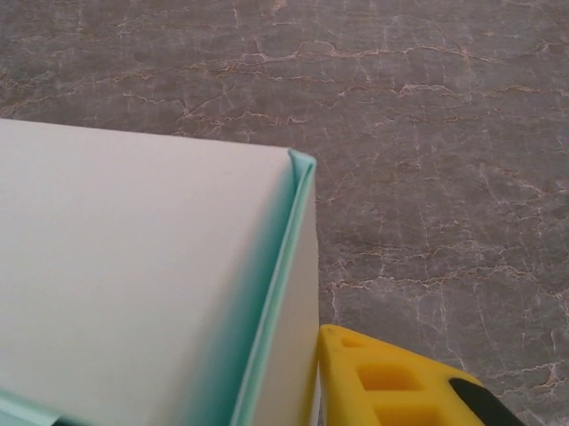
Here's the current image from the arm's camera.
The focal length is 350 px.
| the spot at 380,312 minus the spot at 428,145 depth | -1.5 inches |
